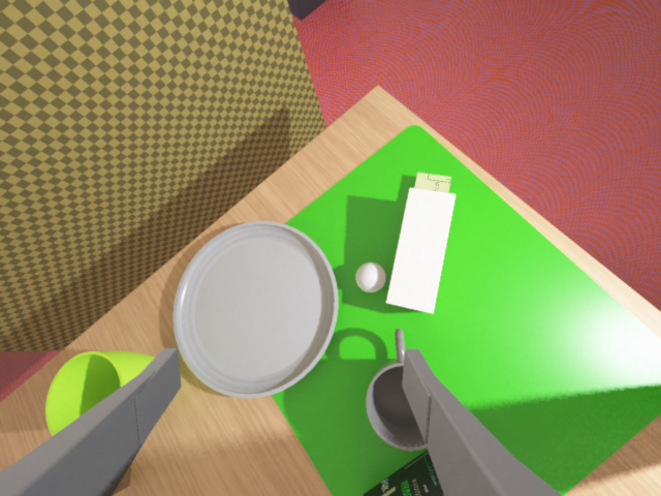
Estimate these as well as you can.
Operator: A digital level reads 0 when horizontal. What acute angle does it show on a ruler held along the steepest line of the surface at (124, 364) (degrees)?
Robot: 89
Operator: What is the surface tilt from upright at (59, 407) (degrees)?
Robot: 0
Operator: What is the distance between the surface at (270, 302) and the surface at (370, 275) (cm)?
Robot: 15
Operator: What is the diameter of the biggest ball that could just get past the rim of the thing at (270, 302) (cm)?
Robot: 23
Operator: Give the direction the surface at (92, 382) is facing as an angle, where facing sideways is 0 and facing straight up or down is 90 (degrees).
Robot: 6
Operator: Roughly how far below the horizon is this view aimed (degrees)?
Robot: 71
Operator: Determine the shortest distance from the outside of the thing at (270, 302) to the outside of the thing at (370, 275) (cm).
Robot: 3
